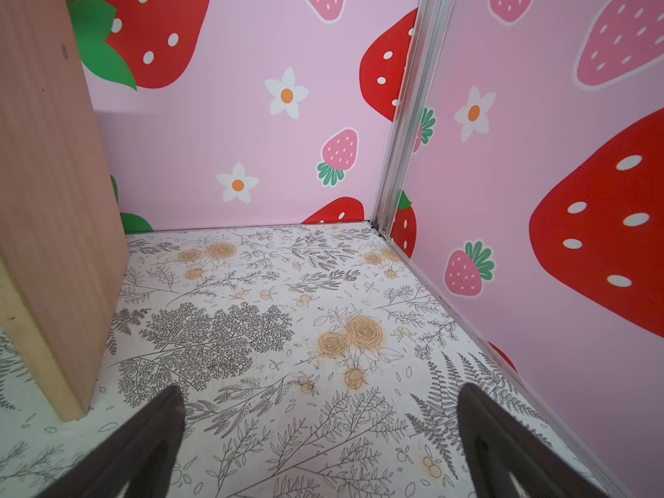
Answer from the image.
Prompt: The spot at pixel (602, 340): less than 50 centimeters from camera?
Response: Yes.

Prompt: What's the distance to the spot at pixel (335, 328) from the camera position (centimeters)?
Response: The depth is 30.5 centimeters.

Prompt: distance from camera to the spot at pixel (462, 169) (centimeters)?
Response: It's about 39.9 centimeters away.

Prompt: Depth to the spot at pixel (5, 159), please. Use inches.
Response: The depth is 5.3 inches.

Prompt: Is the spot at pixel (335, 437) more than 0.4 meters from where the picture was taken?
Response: No.

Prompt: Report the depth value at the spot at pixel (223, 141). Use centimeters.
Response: Looks like 40.4 centimeters.

